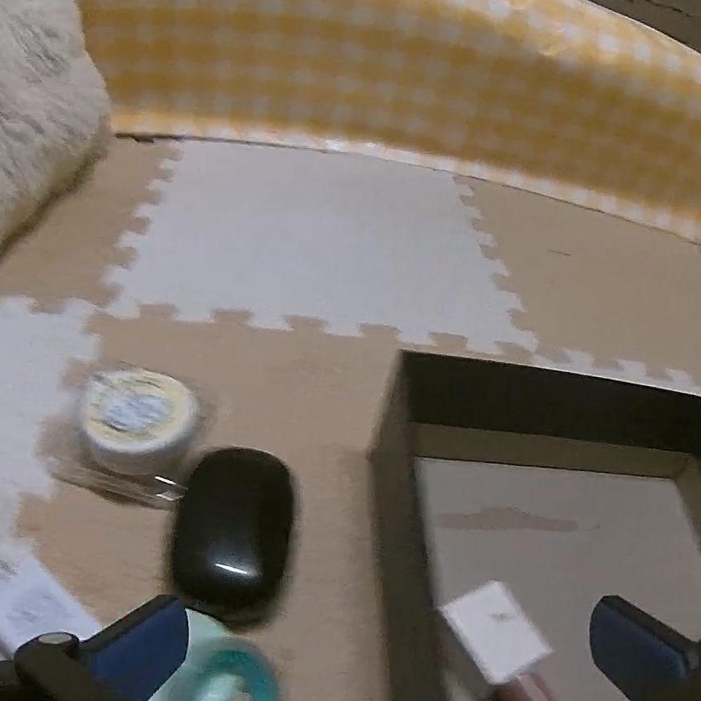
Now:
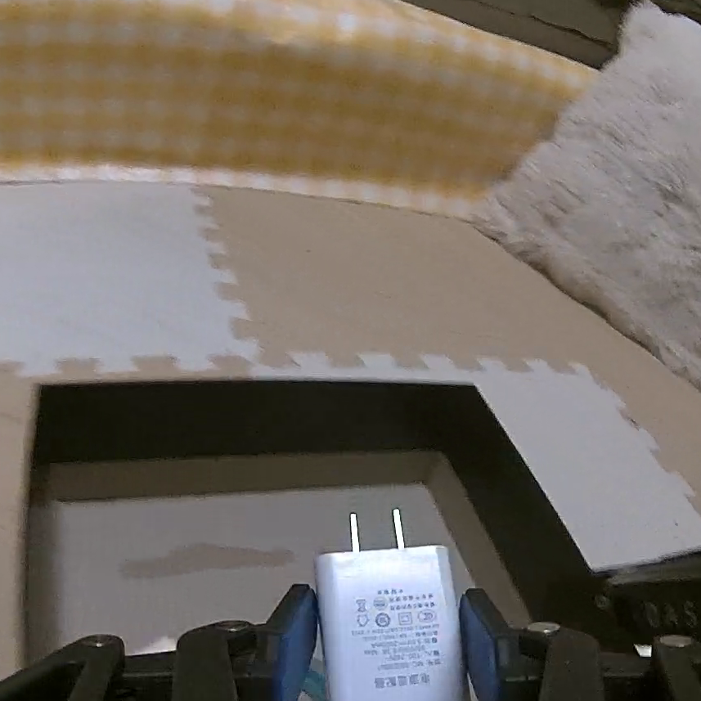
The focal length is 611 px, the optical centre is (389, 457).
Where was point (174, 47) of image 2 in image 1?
[450, 44]
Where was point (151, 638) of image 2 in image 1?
[464, 580]
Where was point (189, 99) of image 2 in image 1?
[458, 94]
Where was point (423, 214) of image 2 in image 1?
[654, 231]
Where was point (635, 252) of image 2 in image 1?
out of view
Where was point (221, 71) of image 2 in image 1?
[491, 73]
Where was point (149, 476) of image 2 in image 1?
[466, 442]
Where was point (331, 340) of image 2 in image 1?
[593, 343]
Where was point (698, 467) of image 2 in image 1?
out of view
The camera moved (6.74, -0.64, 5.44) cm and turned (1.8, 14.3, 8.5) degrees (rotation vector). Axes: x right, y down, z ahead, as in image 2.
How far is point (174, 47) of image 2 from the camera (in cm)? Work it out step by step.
In image 1: (450, 44)
Lens distortion: too large to triangulate
Estimated depth ≈ 40.8 cm
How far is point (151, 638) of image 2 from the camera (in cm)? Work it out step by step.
In image 1: (464, 580)
Lens distortion: too large to triangulate
Estimated depth ≈ 21.7 cm
